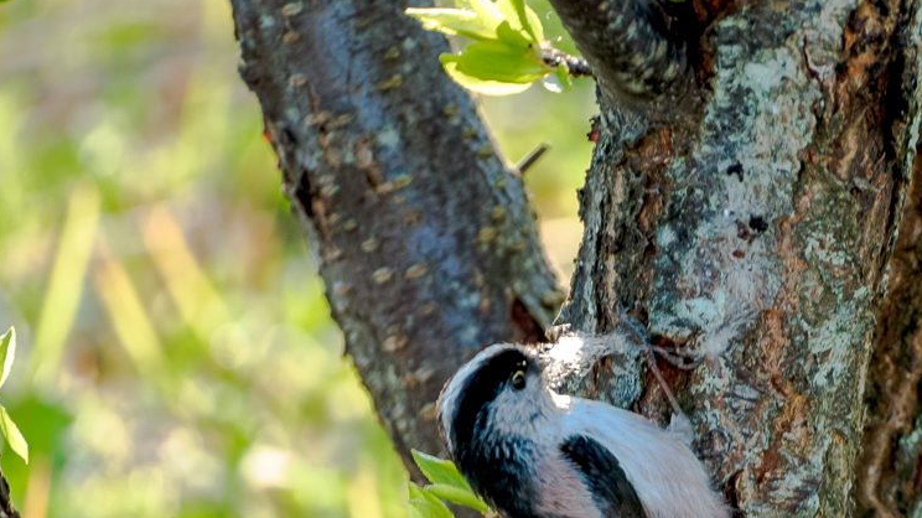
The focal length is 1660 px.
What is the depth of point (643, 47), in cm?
35.4
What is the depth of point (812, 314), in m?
0.378
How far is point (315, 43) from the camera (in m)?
0.478
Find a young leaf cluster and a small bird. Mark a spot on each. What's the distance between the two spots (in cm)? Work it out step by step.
Young leaf cluster: pixel (495, 37), depth ~ 37.3 cm
Small bird: pixel (630, 507), depth ~ 40.2 cm
Gap in the image plane ~ 11.3 cm
Depth gap = 40.2 - 37.3 = 2.9 cm
Distance = sqrt(gap in the image plane**2 + depth gap**2) = sqrt(11.3**2 + 2.9**2) = 11.7 cm
